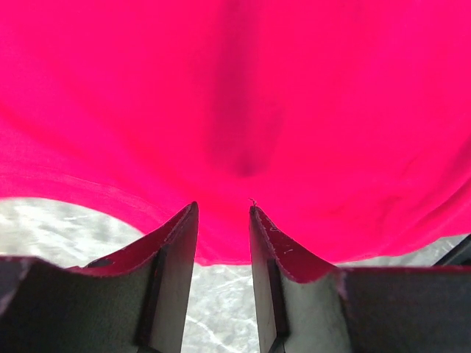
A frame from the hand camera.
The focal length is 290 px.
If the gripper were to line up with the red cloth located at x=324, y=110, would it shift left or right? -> right
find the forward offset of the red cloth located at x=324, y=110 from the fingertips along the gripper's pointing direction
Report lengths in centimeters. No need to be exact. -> 5 cm
